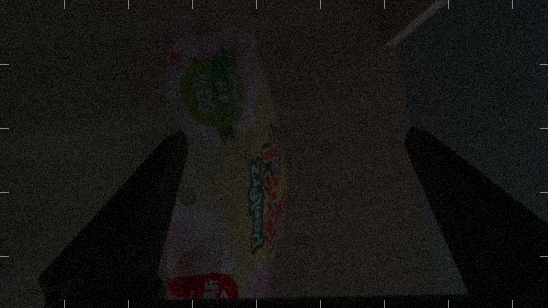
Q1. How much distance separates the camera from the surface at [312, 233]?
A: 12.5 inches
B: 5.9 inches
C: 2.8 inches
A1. A

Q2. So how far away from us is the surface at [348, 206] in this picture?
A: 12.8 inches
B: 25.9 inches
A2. A

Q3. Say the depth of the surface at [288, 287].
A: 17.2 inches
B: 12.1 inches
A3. B

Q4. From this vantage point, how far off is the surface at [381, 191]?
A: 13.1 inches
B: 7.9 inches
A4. A

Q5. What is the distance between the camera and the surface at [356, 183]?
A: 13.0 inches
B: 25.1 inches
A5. A

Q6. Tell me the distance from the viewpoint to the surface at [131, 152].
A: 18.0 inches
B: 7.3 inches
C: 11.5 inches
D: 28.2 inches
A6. C

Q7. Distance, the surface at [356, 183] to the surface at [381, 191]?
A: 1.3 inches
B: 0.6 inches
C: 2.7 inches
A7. A

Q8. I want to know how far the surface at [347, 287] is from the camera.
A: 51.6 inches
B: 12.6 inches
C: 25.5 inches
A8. B

